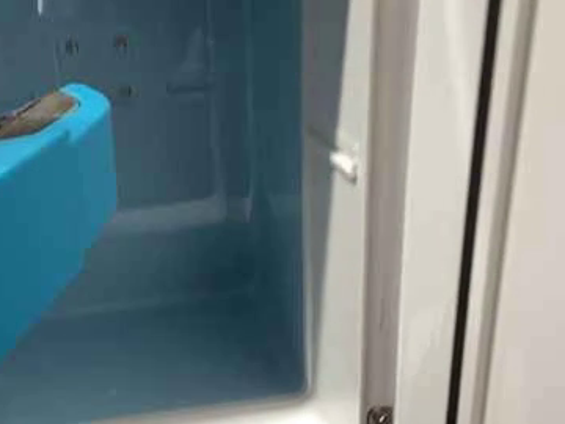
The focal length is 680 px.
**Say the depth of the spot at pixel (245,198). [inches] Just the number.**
16.3

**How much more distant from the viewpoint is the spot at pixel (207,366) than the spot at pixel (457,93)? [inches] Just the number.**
6.8

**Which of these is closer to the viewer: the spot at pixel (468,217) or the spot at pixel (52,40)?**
spot at pixel (468,217)

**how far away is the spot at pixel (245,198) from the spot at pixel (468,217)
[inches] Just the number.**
8.0

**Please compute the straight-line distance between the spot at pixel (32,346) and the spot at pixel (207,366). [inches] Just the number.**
4.2

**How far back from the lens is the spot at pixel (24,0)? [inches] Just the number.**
14.1

